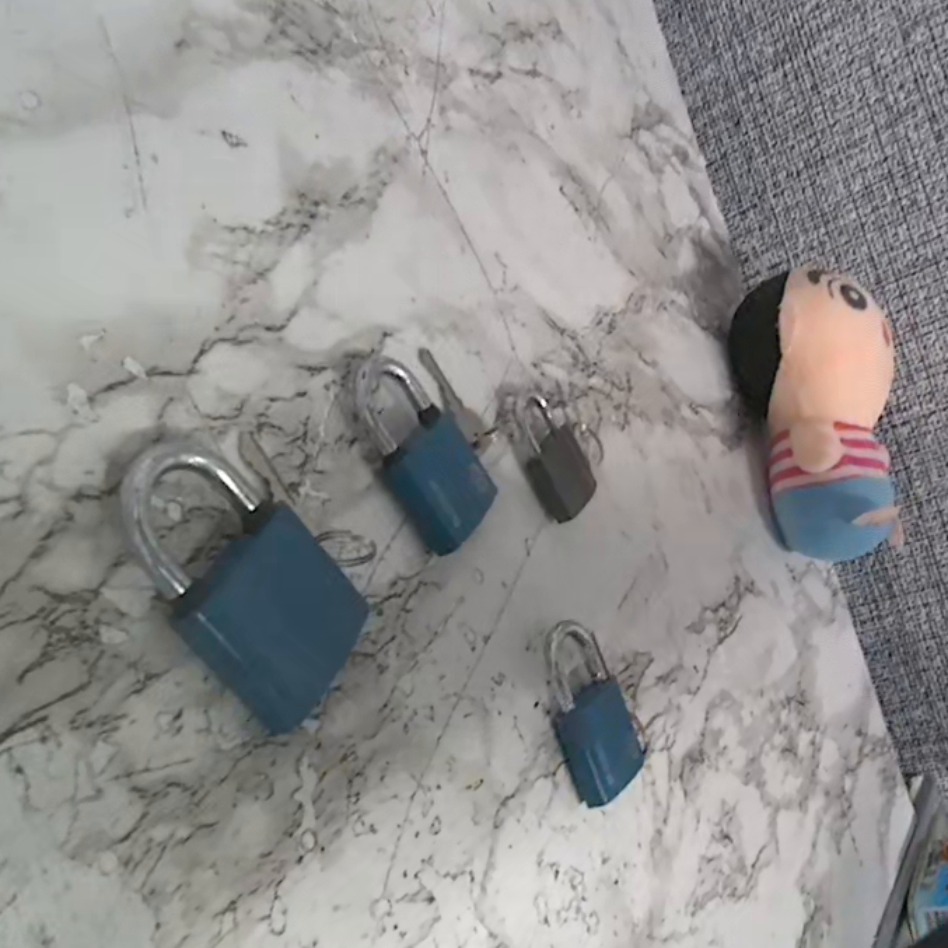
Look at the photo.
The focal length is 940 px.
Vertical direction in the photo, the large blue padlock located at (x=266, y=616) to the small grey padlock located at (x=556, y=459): up.
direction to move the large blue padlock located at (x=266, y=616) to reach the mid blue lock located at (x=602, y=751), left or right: right
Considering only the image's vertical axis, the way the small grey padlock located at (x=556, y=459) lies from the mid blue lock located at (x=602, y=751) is up.
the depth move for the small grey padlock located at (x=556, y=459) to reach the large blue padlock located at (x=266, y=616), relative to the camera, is closer
